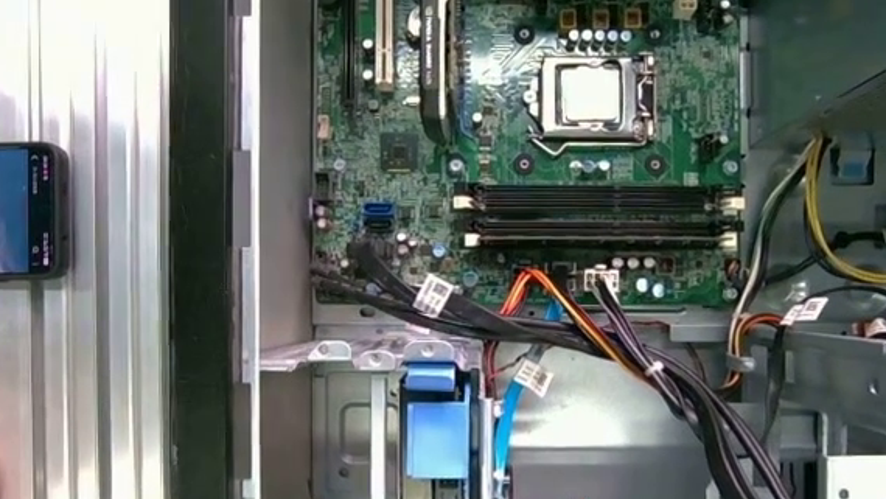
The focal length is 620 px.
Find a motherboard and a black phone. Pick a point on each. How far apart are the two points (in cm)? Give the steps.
Motherboard: pixel (529, 104), depth: about 34.9 cm
Black phone: pixel (24, 174), depth: about 35.3 cm
Gap in the image plane: about 29.5 cm
Depth gap = 35.3 - 34.9 = 0.4 cm
Total distance = sqrt(gap in the image plane^2 + depth gap^2) = sqrt(29.5^2 + 0.4^2) = 29.5 cm
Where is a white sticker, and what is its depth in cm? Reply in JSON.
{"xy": [436, 291], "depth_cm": 27.9}
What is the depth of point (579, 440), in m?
0.369
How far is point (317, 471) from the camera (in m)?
0.363
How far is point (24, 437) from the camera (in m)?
0.368
